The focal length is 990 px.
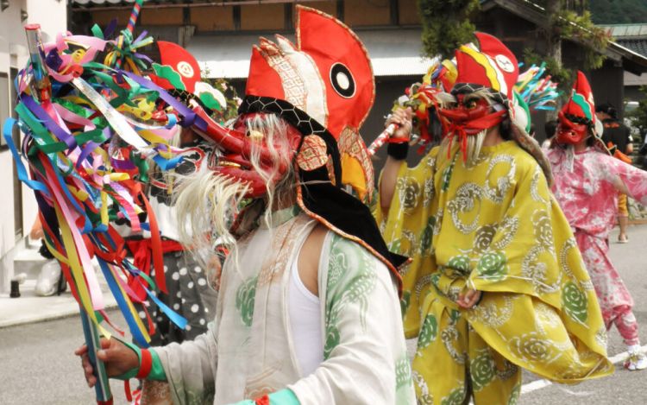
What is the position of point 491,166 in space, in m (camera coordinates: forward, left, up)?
(4.79, -0.81, 0.17)

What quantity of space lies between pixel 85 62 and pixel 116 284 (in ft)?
1.98

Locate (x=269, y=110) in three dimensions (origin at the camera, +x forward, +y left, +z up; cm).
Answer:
(252, 14, 23)

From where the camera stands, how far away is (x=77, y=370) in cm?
714

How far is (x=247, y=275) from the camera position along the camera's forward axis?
256cm

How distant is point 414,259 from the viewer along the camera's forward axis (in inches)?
202

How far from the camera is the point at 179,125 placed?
2449 mm

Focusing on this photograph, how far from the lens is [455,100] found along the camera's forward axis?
4.93 m

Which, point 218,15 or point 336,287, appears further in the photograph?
point 218,15

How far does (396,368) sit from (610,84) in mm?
19460

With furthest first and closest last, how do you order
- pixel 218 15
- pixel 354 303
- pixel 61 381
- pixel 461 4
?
pixel 218 15 > pixel 461 4 > pixel 61 381 > pixel 354 303

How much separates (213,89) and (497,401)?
6.92ft

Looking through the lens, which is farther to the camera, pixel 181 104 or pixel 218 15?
pixel 218 15

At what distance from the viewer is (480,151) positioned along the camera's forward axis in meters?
4.89

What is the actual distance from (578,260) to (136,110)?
321 cm

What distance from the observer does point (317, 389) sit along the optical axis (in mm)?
2184

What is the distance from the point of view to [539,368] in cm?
458

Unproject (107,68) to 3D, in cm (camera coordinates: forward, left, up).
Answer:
(234, 51, 31)

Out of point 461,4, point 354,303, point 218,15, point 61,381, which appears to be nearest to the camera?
point 354,303

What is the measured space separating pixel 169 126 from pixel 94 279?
0.39 meters

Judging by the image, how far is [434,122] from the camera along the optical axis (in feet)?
17.7

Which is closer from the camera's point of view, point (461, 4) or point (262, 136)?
point (262, 136)

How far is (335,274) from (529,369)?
2.44 m
